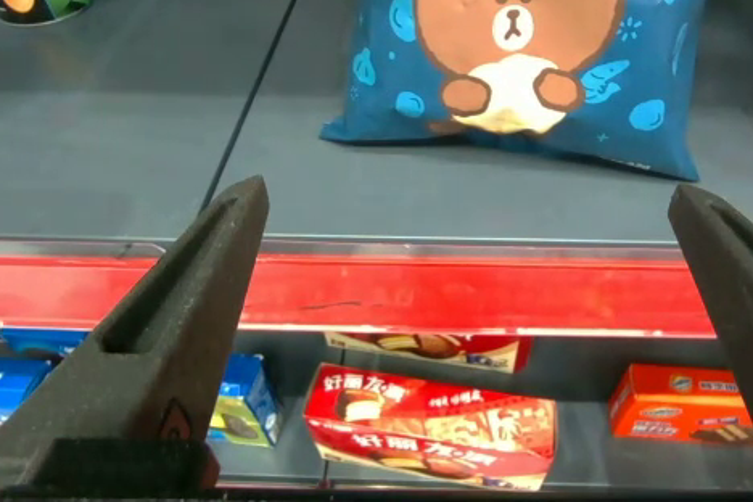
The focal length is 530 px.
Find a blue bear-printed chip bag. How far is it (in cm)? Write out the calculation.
Location: (518, 36)
Edge pixels: (359, 14), (693, 50)
Span in pixels = sqrt((693 - 359)**2 + (50 - 14)**2) = 336 px
Physical span ~ 15.9 cm
Distance = focal length * physical span / span in pixels = 530 * 15.9 / 336 = 25.1 cm
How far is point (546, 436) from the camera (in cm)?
51.7
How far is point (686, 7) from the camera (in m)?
0.233
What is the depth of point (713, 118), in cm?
34.7
